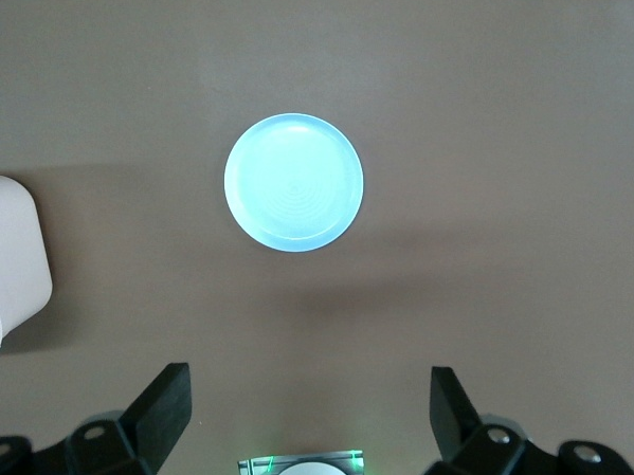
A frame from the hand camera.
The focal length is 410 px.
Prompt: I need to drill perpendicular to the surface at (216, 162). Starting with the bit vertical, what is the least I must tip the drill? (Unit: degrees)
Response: 0 degrees

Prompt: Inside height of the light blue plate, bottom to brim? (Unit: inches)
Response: 0.4 inches

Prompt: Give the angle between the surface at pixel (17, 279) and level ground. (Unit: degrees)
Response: 77 degrees

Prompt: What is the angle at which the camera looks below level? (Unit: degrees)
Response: 77 degrees

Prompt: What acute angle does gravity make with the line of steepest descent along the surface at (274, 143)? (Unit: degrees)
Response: 88 degrees

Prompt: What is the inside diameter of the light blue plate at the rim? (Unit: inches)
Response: 6.8 inches

